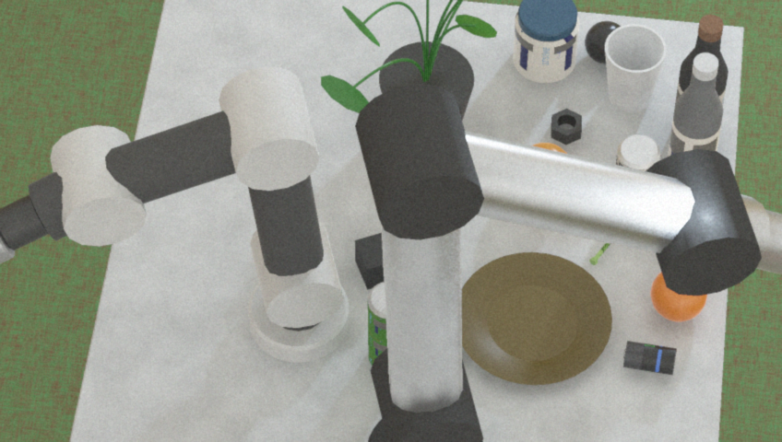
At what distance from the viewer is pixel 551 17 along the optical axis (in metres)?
3.536

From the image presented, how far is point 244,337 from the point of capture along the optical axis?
11.088 ft

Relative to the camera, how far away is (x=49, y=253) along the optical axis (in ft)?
14.575

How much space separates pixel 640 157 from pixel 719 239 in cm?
52.3

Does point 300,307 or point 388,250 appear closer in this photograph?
point 388,250

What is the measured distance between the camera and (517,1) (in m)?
4.739

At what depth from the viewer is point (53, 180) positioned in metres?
3.106

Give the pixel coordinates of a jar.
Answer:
(546, 40)

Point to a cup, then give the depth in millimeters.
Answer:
[633,65], 3581 millimeters

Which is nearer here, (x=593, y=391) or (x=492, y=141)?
(x=492, y=141)

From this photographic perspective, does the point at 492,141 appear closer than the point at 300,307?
Yes

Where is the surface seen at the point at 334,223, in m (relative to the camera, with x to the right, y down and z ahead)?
(-0.071, 0.003, 3.476)

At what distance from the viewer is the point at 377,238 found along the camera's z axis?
11.177ft

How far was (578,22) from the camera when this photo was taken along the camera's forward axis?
355.5 cm

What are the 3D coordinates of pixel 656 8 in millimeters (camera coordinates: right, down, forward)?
(454, -364, 4730)

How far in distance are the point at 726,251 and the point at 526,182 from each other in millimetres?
247

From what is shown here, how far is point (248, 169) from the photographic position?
3.023m

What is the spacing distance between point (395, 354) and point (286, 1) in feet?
2.637
